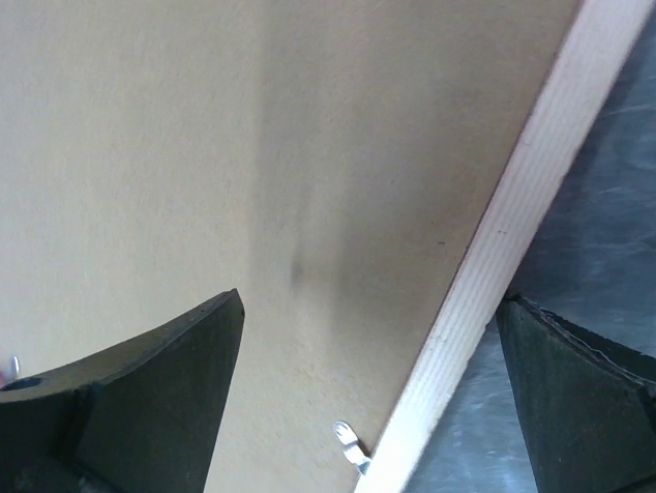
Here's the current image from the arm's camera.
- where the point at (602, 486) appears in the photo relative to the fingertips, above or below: below
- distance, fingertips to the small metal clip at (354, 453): 3.0 in
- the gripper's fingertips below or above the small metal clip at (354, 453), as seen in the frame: above
